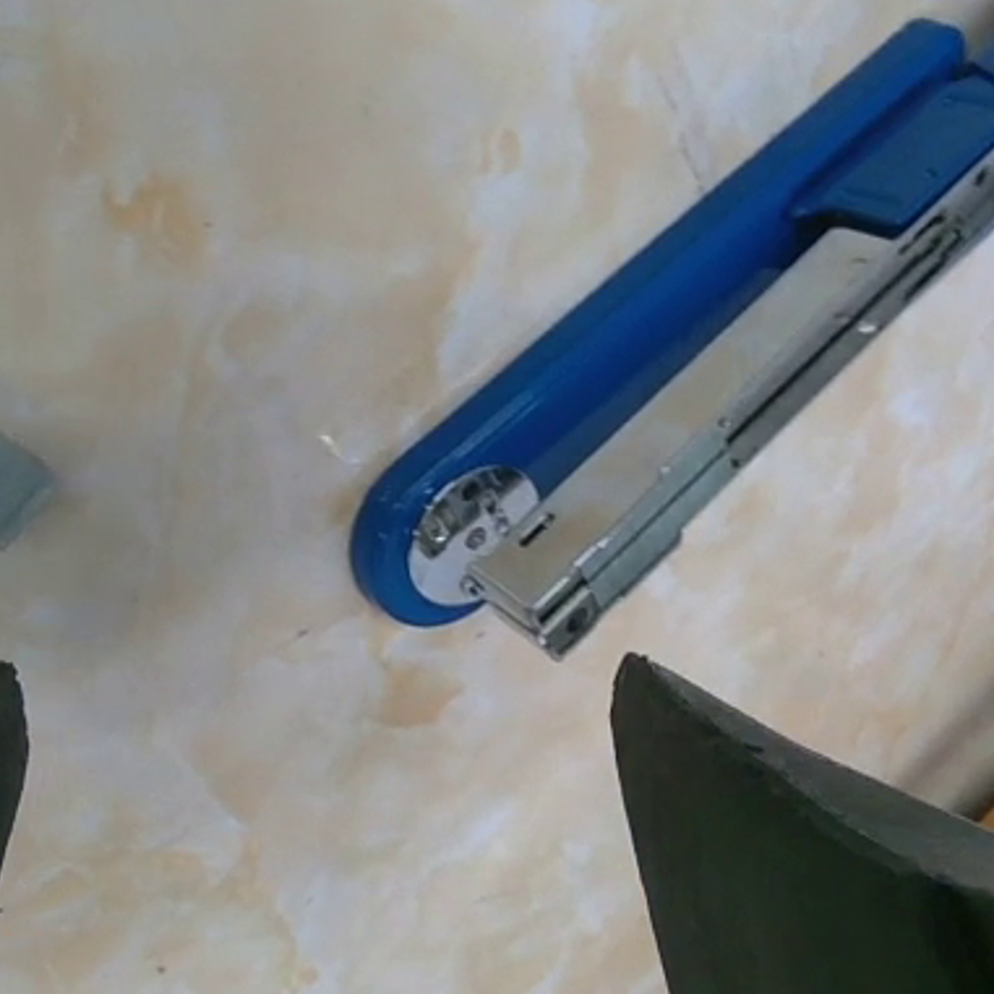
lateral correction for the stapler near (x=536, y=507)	right
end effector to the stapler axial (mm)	37
